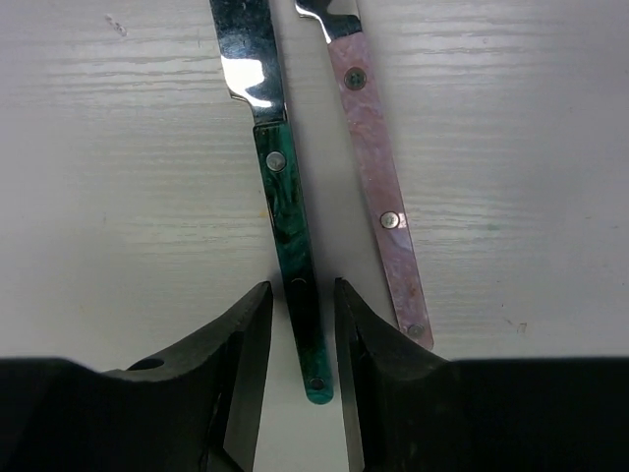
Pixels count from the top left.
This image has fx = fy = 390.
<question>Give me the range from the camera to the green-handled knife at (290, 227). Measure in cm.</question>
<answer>13.7</answer>
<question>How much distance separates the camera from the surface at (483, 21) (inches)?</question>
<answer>4.5</answer>
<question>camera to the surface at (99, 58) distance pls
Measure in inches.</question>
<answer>5.0</answer>
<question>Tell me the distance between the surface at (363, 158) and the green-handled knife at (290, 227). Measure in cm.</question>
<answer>3.4</answer>
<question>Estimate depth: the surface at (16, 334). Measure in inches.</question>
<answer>6.8</answer>
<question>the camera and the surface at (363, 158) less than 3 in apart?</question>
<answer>No</answer>
